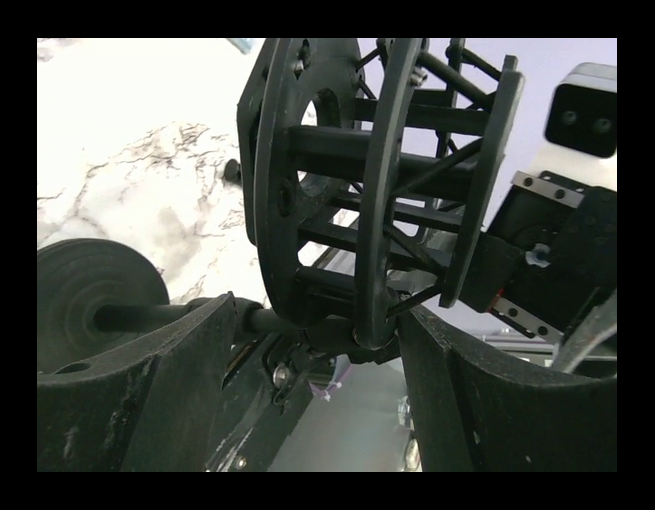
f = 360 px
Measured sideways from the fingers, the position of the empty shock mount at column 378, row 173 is 0.017 metres to the right.
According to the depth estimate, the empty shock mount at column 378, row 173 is 0.076 metres from the camera.
